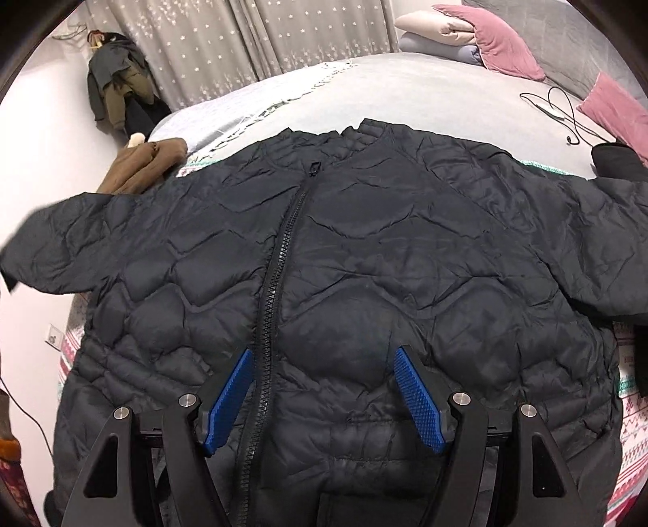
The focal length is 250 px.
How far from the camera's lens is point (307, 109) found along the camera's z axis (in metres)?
0.43

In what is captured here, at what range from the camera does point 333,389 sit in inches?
5.54

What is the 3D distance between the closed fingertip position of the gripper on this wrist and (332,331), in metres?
0.03

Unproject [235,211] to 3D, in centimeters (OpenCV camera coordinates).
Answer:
(-9.4, -7.6, 24.4)

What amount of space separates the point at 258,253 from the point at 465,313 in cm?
16.4

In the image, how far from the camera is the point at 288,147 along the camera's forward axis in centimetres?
31.1

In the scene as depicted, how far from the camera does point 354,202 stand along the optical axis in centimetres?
22.0

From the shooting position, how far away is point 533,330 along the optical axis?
0.12 meters

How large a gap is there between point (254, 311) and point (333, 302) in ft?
0.19

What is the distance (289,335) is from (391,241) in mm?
102

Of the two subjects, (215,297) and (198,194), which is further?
(198,194)

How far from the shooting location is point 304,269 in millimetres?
185

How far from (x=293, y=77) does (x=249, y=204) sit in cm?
90.2

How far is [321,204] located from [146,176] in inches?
15.47

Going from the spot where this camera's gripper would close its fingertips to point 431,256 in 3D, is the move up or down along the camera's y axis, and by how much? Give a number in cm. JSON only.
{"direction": "up", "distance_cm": 5.6}

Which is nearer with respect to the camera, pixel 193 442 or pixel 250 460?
pixel 193 442

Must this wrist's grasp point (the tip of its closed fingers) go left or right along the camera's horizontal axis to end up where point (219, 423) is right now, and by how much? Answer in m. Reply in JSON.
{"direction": "left", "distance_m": 0.036}

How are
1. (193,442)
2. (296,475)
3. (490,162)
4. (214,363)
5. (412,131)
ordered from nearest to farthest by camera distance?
(193,442), (296,475), (214,363), (490,162), (412,131)

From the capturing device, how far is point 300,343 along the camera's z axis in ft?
0.51

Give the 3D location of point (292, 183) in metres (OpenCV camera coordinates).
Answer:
(-0.036, -0.110, 0.260)

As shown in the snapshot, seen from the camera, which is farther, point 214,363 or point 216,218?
point 216,218

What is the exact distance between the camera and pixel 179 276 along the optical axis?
202 millimetres

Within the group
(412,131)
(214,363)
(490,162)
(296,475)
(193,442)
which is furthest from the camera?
(412,131)

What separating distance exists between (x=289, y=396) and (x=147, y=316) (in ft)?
0.51

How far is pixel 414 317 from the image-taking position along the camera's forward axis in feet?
0.48

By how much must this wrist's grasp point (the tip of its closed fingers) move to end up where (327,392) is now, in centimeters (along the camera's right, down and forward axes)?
(0.1, 2.8, 1.1)

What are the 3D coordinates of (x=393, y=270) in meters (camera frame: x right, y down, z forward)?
(0.047, -0.009, 0.170)
